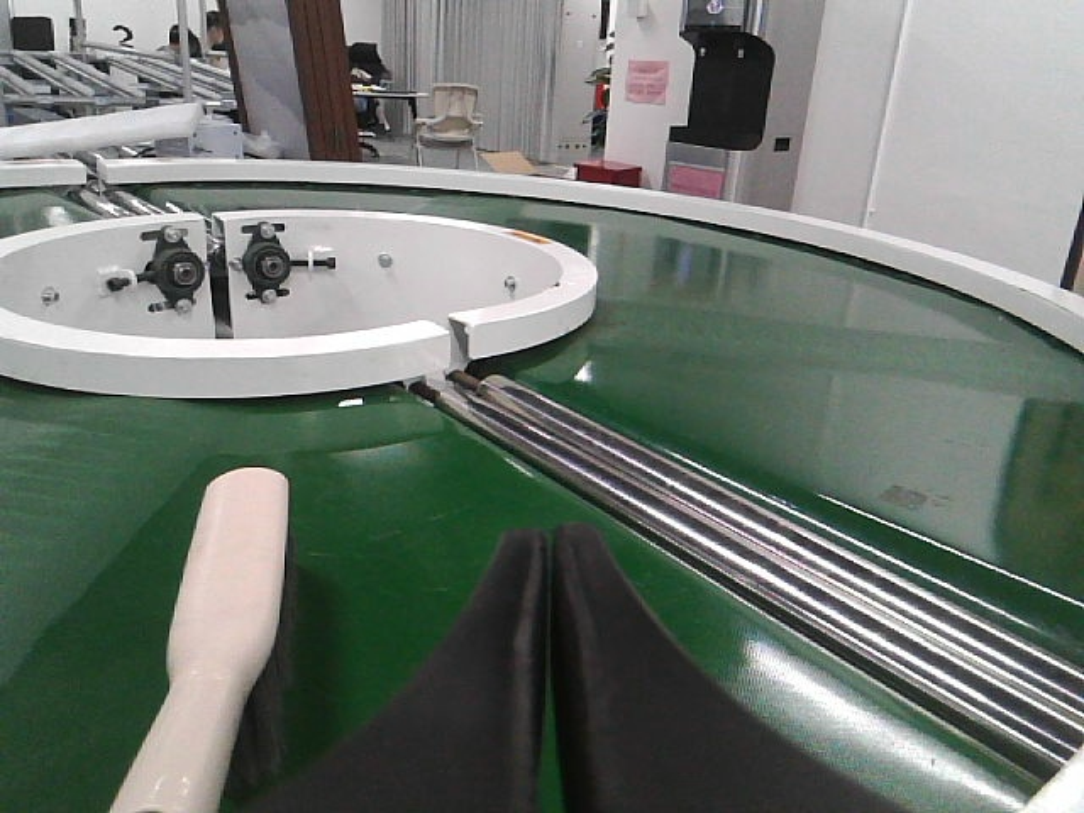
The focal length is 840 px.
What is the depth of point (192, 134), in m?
1.91
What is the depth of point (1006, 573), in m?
0.47
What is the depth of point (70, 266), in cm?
92.5
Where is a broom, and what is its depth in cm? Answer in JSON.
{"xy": [212, 629], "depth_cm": 29.1}
